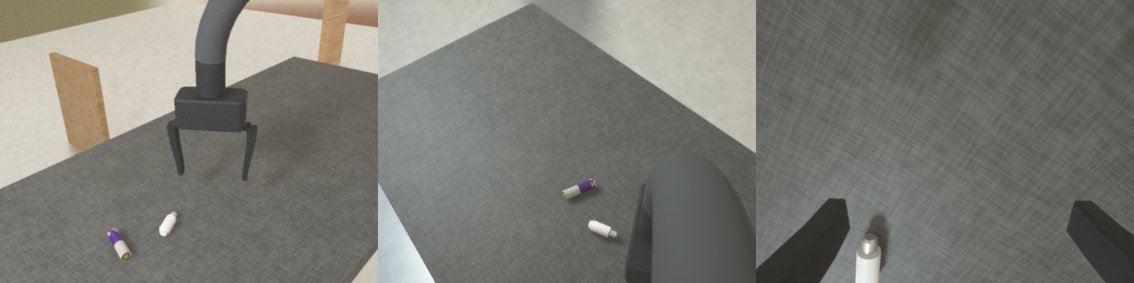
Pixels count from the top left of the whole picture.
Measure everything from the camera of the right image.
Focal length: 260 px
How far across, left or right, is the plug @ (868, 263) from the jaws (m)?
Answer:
left by 0.063 meters
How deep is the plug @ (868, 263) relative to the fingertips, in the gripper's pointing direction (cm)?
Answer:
4.3 centimeters
